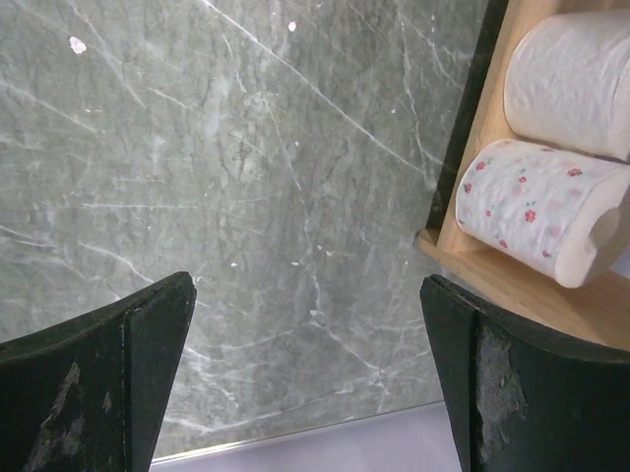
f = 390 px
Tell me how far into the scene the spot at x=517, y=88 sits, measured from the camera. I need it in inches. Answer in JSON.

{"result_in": 13.5}

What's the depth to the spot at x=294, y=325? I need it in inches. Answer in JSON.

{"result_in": 17.9}

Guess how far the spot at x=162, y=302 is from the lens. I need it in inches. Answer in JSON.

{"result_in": 4.6}

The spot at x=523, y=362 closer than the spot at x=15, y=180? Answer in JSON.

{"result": true}

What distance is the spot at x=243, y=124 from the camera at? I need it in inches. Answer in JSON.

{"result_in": 13.2}

